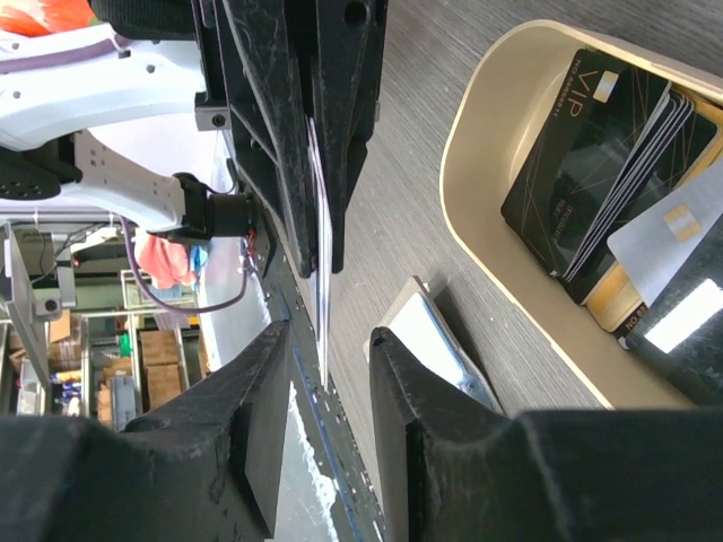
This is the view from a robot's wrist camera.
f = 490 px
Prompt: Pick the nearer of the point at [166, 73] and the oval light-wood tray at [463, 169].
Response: Between the point at [166, 73] and the oval light-wood tray at [463, 169], the one more in the foreground is the oval light-wood tray at [463, 169].

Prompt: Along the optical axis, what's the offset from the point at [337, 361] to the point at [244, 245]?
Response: In this image, the point at [244, 245] is behind the point at [337, 361] by roughly 27.7 cm.

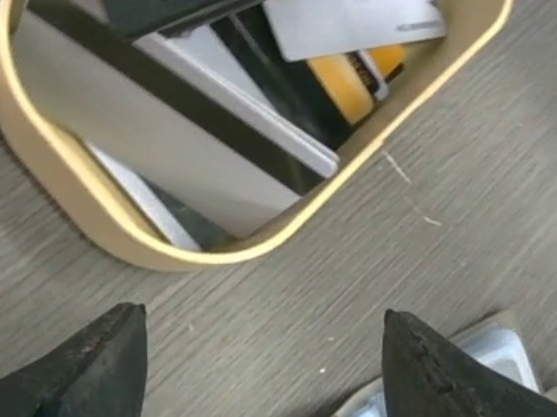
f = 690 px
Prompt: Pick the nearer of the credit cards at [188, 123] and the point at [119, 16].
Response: Between the credit cards at [188, 123] and the point at [119, 16], the one more in the foreground is the point at [119, 16].

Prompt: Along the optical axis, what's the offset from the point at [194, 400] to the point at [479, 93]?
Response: In this image, the point at [479, 93] is behind the point at [194, 400] by roughly 8.3 cm.

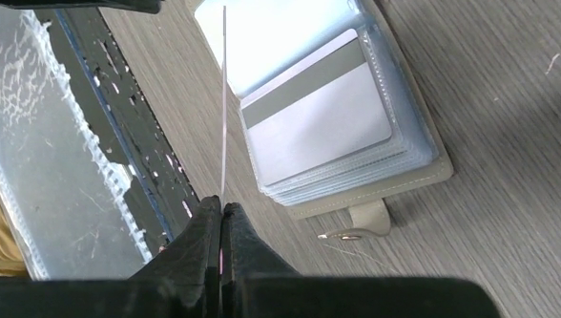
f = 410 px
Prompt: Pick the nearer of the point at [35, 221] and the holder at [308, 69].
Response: Between the point at [35, 221] and the holder at [308, 69], the one more in the foreground is the holder at [308, 69].

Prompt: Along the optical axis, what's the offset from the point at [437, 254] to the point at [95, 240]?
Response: In this image, the point at [95, 240] is behind the point at [437, 254] by roughly 25.8 cm.

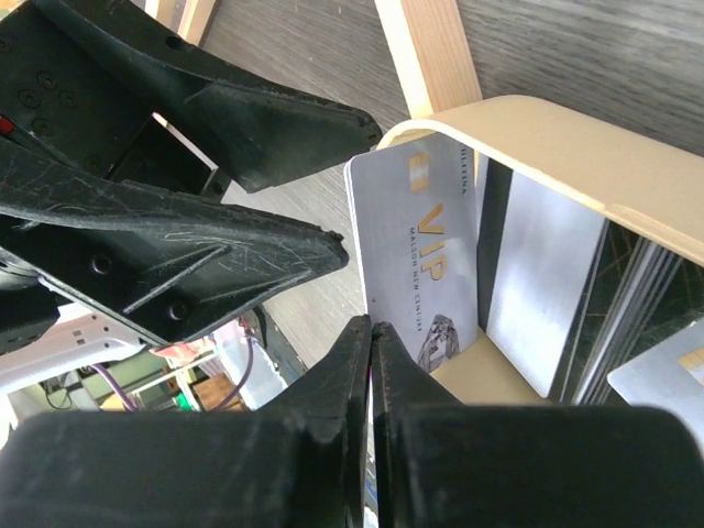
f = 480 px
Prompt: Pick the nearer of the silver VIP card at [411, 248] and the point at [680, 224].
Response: Between the silver VIP card at [411, 248] and the point at [680, 224], the one more in the foreground is the point at [680, 224].

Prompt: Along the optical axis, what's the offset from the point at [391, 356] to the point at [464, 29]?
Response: In this image, the point at [464, 29] is behind the point at [391, 356] by roughly 4.9 cm.

